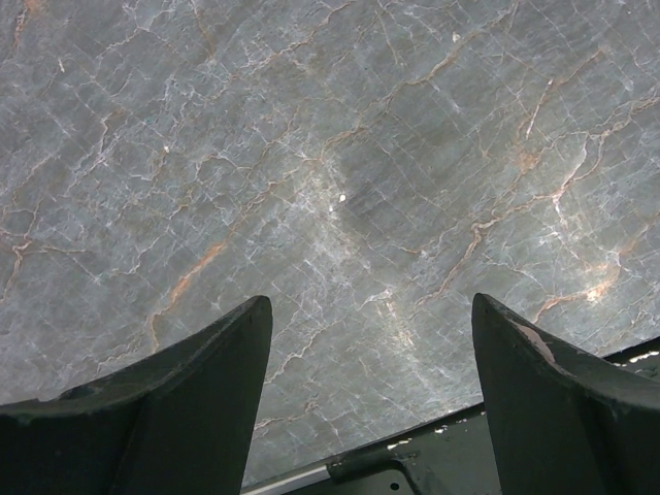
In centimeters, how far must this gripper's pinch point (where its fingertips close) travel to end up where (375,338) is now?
14.1

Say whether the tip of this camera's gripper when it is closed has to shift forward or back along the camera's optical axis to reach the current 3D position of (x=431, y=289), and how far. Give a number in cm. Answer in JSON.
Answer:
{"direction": "forward", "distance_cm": 12.0}

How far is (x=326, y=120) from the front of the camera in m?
0.252

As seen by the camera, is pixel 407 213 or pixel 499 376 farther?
pixel 407 213

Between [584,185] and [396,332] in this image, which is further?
[396,332]

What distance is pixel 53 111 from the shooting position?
275 mm

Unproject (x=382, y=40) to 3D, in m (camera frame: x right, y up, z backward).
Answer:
(0.028, 0.111, -0.236)

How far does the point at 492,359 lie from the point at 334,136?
17.0 centimetres

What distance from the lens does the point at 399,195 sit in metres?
0.257

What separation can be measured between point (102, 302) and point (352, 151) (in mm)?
191

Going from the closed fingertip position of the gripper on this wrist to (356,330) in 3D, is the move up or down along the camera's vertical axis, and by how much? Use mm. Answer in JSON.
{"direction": "down", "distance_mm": 34}

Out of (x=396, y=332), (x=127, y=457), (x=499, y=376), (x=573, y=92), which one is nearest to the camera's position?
(x=127, y=457)

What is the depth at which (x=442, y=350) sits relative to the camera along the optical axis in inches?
10.97

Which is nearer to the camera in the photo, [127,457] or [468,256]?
[127,457]

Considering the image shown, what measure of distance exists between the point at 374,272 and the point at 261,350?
0.472 feet

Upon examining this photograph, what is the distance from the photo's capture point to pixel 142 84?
26.3 cm

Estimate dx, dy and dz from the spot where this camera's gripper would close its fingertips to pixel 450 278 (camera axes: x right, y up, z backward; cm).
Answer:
(6.0, 0.0, -11.7)

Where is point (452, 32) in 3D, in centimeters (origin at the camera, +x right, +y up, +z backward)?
(6.5, 11.4, -22.9)

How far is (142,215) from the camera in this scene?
28.4 cm

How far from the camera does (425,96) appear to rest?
24.0 cm

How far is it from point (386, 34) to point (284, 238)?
12.9 cm

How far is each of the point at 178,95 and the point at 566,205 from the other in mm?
230

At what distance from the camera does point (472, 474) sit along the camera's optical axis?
298 millimetres

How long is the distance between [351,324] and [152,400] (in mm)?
216

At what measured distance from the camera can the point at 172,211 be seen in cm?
28.1

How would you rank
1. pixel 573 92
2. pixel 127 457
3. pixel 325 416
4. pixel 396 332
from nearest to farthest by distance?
pixel 127 457 < pixel 573 92 < pixel 396 332 < pixel 325 416

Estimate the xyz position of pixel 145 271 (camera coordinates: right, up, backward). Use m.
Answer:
(-0.116, -0.015, -0.294)
